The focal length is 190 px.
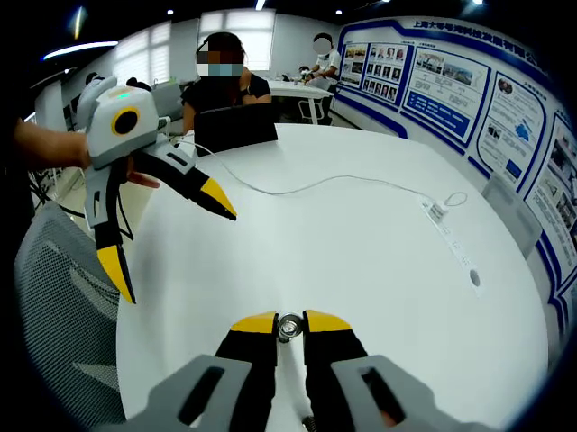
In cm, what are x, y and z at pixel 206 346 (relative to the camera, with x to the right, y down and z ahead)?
(-8.8, 12.7, 15.3)

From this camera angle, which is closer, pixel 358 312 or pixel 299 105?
pixel 358 312

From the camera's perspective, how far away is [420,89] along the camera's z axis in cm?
154.1

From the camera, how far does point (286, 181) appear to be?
0.362 meters

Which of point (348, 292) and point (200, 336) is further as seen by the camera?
point (348, 292)

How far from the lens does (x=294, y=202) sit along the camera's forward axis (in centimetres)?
32.2

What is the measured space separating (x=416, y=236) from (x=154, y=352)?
0.430 meters

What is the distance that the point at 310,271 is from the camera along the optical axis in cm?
23.3

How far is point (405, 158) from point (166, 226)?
2.328ft

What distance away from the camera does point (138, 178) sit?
7.12 inches

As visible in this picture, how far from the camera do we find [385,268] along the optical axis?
0.244m

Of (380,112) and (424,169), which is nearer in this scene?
(424,169)

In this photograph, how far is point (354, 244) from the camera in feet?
0.886

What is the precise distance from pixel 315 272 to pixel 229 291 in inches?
4.21

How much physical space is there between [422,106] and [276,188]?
8.380ft

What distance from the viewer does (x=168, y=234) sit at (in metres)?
0.244

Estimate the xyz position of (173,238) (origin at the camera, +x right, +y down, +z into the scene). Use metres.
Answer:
(-0.173, 0.023, 0.240)

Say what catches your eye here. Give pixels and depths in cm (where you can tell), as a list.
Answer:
- mesh chair (64, 315)
- laptop (235, 125): 41.2 cm
